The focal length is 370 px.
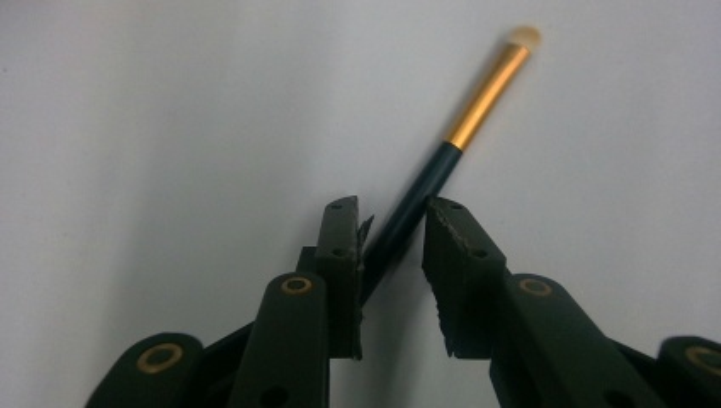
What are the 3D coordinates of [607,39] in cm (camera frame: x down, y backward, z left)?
(-5.2, -11.6, -7.9)

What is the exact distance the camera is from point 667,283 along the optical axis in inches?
4.41

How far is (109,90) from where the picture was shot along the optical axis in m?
0.119

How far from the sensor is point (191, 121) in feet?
0.386

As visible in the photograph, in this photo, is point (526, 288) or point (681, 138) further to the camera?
point (681, 138)

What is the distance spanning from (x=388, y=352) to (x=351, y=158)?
6.1cm

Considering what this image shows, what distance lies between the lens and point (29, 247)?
0.117m

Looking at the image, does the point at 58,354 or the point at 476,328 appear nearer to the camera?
the point at 476,328

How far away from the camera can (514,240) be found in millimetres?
114

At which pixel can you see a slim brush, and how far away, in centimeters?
(459, 128), 11.3 centimeters

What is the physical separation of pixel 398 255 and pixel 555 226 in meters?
0.049

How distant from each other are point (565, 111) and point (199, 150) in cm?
11.6

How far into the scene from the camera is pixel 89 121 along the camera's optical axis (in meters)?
0.119

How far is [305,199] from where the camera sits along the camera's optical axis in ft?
0.380

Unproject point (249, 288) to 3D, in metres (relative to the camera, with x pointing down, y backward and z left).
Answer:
(0.027, -0.115, 0.034)

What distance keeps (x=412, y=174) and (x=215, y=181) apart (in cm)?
6.2

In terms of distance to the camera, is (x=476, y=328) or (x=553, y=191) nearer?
(x=476, y=328)

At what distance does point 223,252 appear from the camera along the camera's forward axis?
116mm
